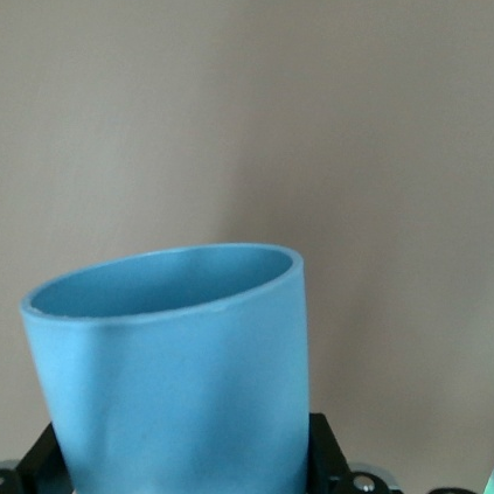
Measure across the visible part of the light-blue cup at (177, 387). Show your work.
Actual size ~ 6.8 cm
Endpoints: (41, 387), (307, 387)
Size in the image = 307 - 41 = 266 px
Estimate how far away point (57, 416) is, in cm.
11.1
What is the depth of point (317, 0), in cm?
46.9
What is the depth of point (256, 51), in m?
0.469
